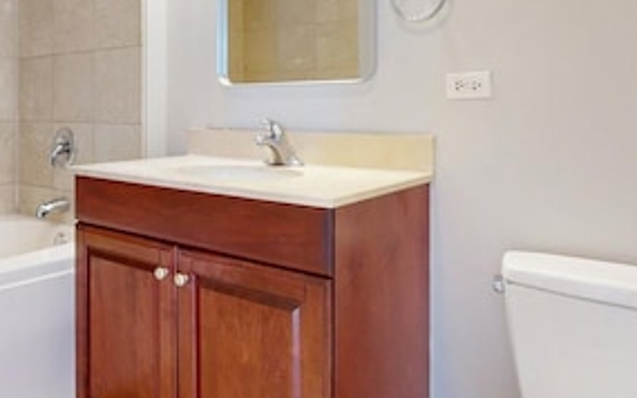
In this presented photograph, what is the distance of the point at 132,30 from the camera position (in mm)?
2097

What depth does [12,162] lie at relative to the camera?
263cm

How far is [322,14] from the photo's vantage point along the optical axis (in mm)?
1777

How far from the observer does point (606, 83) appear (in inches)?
56.0

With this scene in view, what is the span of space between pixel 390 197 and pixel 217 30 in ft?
3.13

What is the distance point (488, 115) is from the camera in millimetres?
1570

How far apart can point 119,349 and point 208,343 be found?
36 centimetres

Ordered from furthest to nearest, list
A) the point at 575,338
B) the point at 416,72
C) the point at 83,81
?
1. the point at 83,81
2. the point at 416,72
3. the point at 575,338

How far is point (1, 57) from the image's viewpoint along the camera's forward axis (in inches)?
97.9

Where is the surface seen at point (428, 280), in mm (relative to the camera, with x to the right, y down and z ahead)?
(279, 207, 1712)

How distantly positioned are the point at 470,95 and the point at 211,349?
935mm

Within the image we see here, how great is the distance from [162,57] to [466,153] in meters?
1.20

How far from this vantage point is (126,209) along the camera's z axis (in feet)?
5.25

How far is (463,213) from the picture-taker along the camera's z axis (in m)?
1.64

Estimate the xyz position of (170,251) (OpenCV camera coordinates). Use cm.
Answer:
(-40, 13, 151)

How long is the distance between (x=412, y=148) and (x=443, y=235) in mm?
248

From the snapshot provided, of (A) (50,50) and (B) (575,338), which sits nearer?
(B) (575,338)

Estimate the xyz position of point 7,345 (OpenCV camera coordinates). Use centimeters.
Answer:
(-100, 47, 178)

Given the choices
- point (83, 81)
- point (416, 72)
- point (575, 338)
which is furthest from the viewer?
point (83, 81)

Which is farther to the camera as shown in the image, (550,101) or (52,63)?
(52,63)

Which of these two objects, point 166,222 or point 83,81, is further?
point 83,81

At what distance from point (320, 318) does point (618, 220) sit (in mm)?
714

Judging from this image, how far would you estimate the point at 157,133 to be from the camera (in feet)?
7.16
